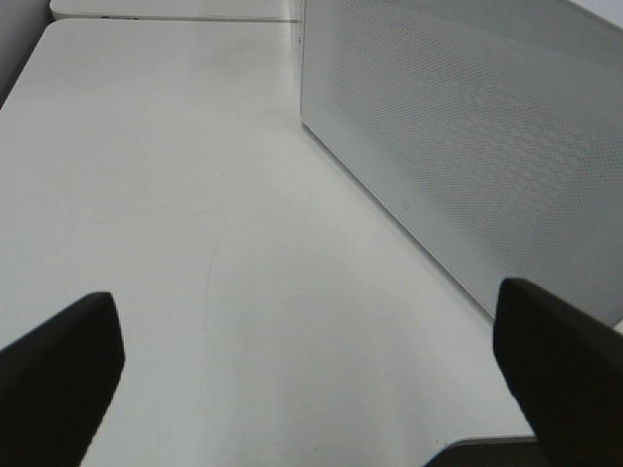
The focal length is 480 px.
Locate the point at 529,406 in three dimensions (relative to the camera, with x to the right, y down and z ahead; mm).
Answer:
(49, 43, 108)

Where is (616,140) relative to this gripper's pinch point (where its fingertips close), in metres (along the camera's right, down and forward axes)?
(0.156, -0.068, 0.126)

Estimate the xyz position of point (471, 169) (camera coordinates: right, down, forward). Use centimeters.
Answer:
(11.5, -3.0, 34.4)

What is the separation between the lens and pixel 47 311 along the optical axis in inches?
15.34

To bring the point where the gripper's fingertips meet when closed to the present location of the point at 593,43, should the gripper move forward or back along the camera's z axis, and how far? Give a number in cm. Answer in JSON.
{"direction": "forward", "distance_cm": 11.4}

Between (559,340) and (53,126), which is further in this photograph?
(53,126)

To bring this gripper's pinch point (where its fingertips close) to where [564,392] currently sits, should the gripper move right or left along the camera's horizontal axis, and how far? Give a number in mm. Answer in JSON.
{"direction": "right", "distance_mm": 50}

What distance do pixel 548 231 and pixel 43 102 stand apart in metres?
0.54

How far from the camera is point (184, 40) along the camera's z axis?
65.2 cm

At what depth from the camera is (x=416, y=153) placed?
38.8 centimetres

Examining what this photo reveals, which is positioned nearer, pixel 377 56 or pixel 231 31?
pixel 377 56

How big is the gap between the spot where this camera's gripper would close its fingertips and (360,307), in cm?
29.3

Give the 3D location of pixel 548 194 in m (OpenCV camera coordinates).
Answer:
(0.146, -0.011, 0.296)

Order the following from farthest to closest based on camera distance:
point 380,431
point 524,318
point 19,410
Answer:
point 380,431 > point 524,318 > point 19,410

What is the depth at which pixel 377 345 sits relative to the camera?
15.19 inches

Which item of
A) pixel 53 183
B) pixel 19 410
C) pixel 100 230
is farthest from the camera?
pixel 53 183

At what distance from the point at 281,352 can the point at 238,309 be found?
0.169 feet

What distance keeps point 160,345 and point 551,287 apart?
0.943ft

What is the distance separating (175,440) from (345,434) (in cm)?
11.8

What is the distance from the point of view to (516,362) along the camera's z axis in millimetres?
112

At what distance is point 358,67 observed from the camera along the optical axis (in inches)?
16.00

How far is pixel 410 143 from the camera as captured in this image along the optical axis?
1.280ft

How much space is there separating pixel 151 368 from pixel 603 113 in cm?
33.8

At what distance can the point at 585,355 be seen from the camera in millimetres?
88

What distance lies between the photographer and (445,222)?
0.39 metres

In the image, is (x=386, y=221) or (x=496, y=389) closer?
(x=496, y=389)

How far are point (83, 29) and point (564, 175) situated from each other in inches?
24.80
